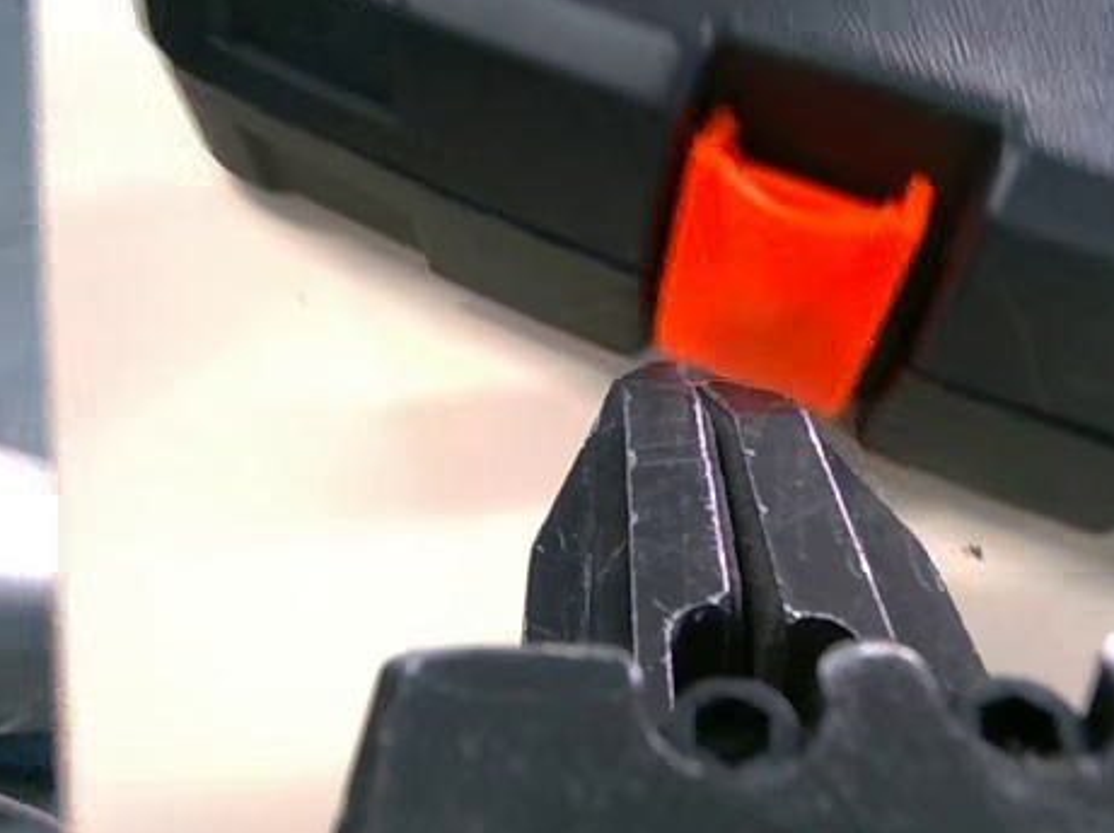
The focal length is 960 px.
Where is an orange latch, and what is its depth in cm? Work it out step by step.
Pixel: (786, 269)
Endpoints: (673, 228), (891, 301)
Span in pixels = √((891 − 673)² + (301 − 228)²) = 230 px
Actual span ≈ 2.9 cm
Distance from the camera = focal length × actual span / span in pixels = 960 × 2.9 / 230 = 12.1 cm
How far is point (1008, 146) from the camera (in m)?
0.106
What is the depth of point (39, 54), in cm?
19.5
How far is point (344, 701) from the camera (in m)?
0.124
